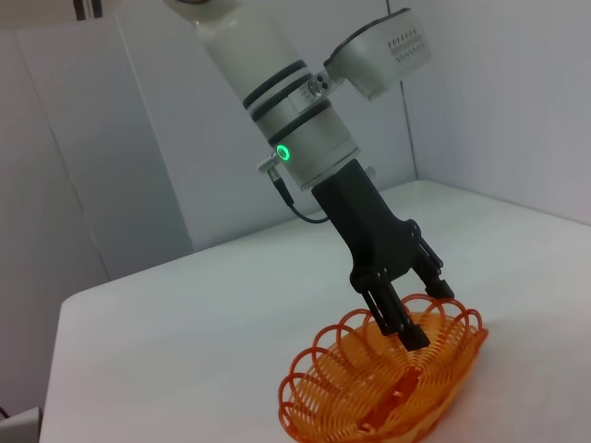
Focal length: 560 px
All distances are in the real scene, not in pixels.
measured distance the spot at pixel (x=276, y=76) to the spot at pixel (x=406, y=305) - 27.9 centimetres.
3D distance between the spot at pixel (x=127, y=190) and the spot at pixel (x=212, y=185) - 44.5 centimetres.
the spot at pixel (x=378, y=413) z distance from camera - 40.1 centimetres.
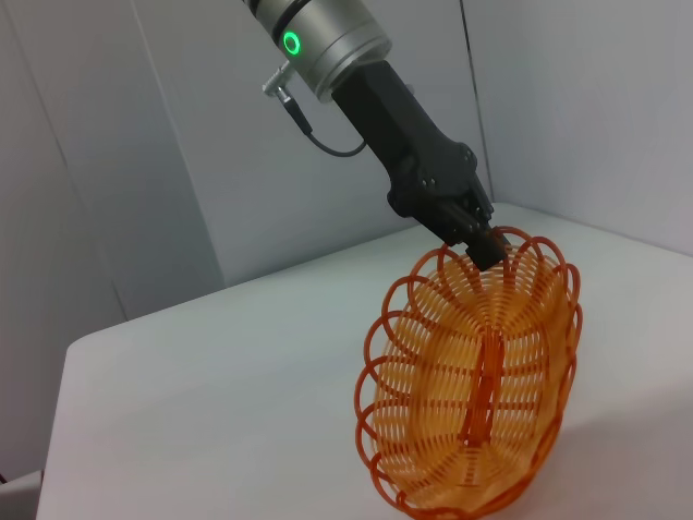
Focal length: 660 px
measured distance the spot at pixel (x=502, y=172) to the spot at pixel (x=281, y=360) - 44.0 centimetres.
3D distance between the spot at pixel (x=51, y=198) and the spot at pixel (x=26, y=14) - 30.3 centimetres.
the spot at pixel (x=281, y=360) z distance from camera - 61.8 centimetres.
